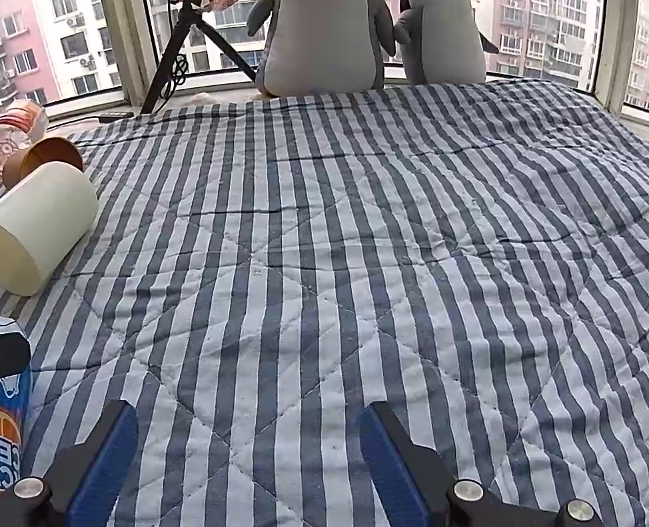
How far is pixel (6, 409) to pixel (208, 211), in mm? Roughly is fine. -> Approximately 222 millimeters.
Where along the depth axis is pixel (6, 409), counting from the camera, in mm? Roughly is fine. -> Approximately 142 millimeters.
Estimate the distance from the camera to pixel (2, 474). [mm] Roughly is fine. -> Approximately 118 millimeters.
Of pixel (283, 472) and pixel (208, 211), which sits deeper in the scene? -> Pixel (208, 211).
